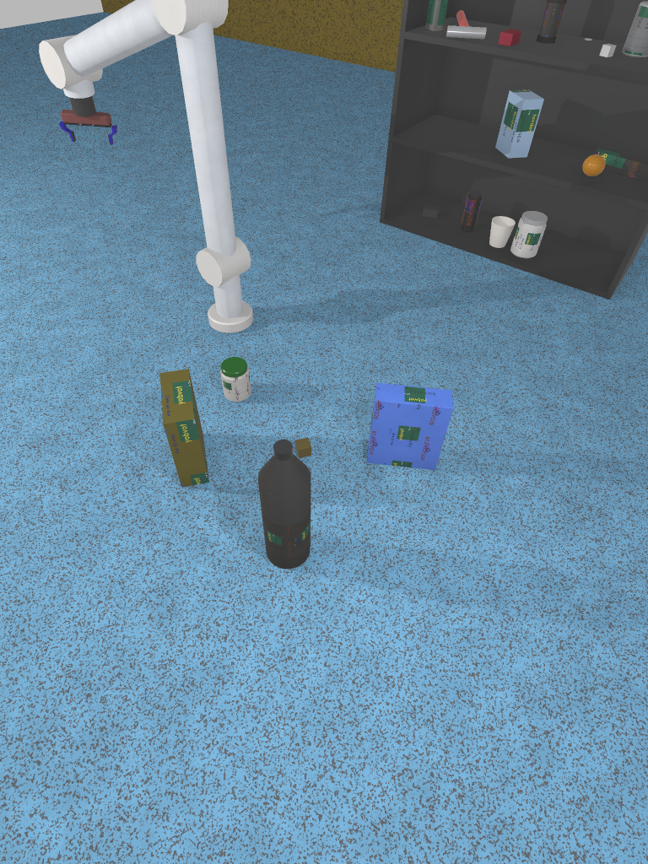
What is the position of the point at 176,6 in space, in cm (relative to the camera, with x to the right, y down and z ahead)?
(-27.3, -79.0, 96.0)

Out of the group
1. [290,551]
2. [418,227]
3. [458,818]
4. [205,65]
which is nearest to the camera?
[458,818]

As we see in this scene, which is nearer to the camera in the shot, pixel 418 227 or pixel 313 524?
pixel 313 524

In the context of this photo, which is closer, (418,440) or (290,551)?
(290,551)

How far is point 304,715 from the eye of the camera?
2.722ft

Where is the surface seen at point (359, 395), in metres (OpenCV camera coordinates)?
(0.093, -0.095, 1.337)

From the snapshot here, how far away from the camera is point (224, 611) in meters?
0.942

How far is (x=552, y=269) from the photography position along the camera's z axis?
5.765 ft

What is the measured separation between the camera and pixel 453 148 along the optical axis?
5.589 feet

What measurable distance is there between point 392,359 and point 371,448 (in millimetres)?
388

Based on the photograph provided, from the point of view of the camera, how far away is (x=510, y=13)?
1.633 metres

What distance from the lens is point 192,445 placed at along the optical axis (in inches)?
40.87

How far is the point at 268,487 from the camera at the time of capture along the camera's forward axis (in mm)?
831

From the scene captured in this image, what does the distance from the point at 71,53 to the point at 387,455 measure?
1.221m

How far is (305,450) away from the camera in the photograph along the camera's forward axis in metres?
1.174

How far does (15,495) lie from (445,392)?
93.2 centimetres

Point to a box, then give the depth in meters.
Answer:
(183, 427), 0.996 meters

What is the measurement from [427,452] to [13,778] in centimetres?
90.7
